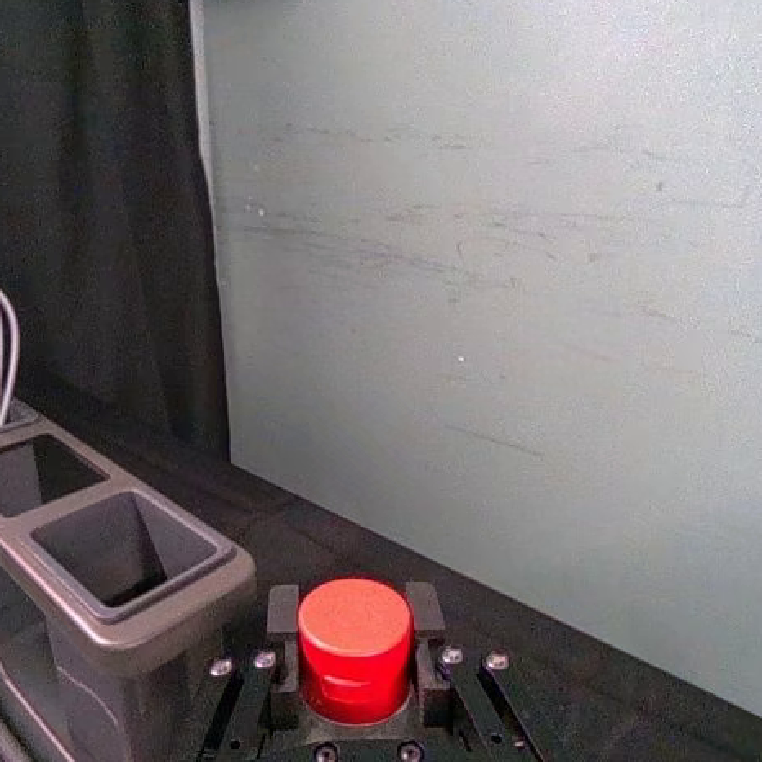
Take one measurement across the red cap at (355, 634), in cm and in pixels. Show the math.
True span ≈ 2.8 cm
Edge pixels: (355, 578), (355, 725)
Span in the image = 725 − 578 = 147 px
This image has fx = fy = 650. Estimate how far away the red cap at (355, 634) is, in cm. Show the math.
Distance from the camera = focal length × true span / span in the image = 650 × 2.8 / 147 = 12.4 cm
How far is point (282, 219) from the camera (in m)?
0.866
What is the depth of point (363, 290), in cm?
81.1
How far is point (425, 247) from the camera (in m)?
0.734
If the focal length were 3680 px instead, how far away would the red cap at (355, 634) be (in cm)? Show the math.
Distance from the camera = focal length × true span / span in the image = 3680 × 2.8 / 147 = 70.1 cm
